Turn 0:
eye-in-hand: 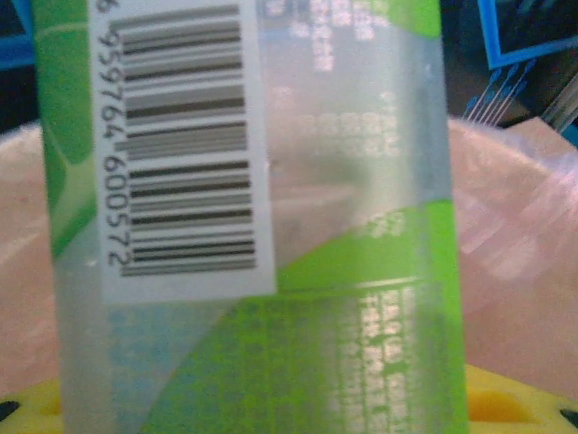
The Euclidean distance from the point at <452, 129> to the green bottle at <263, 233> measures 12.6 centimeters.
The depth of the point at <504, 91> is 57.0 centimeters.
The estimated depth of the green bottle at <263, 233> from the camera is 4.8 centimeters.
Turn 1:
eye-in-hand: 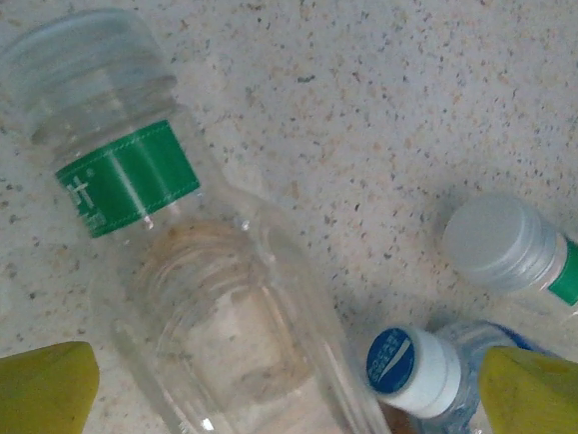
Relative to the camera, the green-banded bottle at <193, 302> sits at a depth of 14.3 centimeters.
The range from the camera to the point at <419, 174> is 18.4 centimeters.
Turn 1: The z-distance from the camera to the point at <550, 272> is 15.5 centimeters.
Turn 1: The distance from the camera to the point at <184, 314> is 14.3 centimeters.
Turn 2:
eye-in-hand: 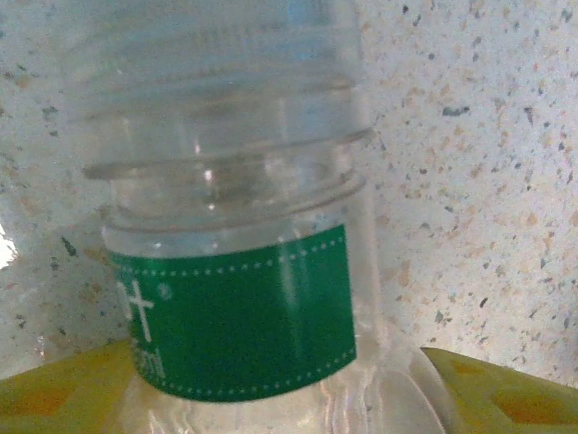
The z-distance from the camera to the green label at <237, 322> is 5.6 centimeters.
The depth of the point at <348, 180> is 8.8 centimeters.
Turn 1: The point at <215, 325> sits 14.9 centimeters from the camera.
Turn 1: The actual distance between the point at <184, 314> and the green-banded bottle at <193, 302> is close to 0.6 centimeters.
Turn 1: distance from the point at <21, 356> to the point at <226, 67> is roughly 11.2 centimeters
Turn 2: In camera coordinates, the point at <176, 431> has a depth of 8.7 centimeters.
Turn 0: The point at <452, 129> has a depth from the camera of 15.0 centimeters.
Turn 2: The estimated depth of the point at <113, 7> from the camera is 6.8 centimeters.
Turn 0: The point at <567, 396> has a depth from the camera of 15.7 centimeters.
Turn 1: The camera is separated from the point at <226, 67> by 14.5 centimeters.
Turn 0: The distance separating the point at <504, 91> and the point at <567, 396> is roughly 52.6 centimeters.
